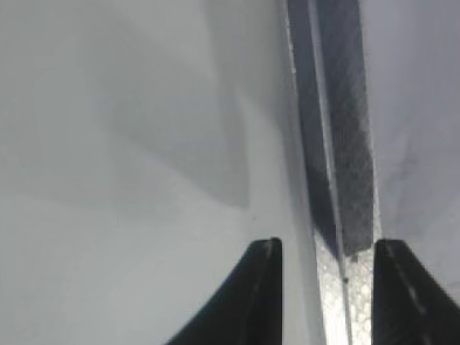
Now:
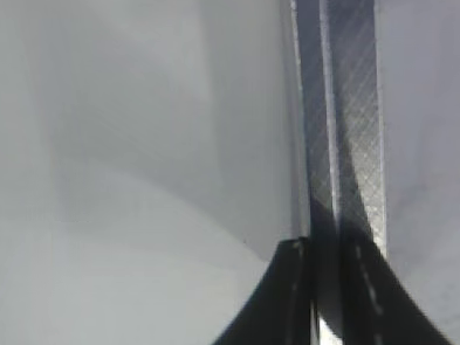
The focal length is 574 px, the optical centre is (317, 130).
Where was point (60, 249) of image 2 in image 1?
[88, 224]
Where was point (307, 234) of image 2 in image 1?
[306, 207]
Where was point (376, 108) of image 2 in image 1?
[361, 87]
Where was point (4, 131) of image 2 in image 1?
[40, 117]
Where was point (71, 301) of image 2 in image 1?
[99, 271]
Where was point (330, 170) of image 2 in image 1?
[323, 143]
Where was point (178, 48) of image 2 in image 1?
[189, 42]
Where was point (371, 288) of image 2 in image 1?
on the gripper
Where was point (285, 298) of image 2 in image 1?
on the gripper
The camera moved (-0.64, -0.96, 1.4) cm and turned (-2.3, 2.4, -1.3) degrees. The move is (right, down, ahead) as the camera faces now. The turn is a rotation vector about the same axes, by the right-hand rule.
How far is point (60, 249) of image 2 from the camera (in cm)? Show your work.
Match in image 1: (88, 224)
Lens distortion: small
With the camera's turn undone = (88, 224) rotated by (2.3, -2.4, 1.3) degrees = (59, 196)
Parallax in y = 196 - 249 = -53 px
Pixels from centre = 196 - 130 = 66 px
Depth = (focal length · move down - pixels from centre · move ahead) / parallax = (574 · (-0.96) - 66 · 1.4) / (-53) = (-551.04 - 92.4) / (-53) = -643.44 / (-53) = 12.1 cm
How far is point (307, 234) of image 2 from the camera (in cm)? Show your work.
Match in image 1: (306, 207)
Lens distortion: small
With the camera's turn undone = (306, 207) rotated by (2.3, -2.4, 1.3) degrees = (281, 183)
Parallax in y = 183 - 234 = -51 px
Pixels from centre = 183 - 130 = 53 px
Depth = (focal length · move down - pixels from centre · move ahead) / parallax = (574 · (-0.96) - 53 · 1.4) / (-51) = (-551.04 - 74.2) / (-51) = -625.24 / (-51) = 12.3 cm
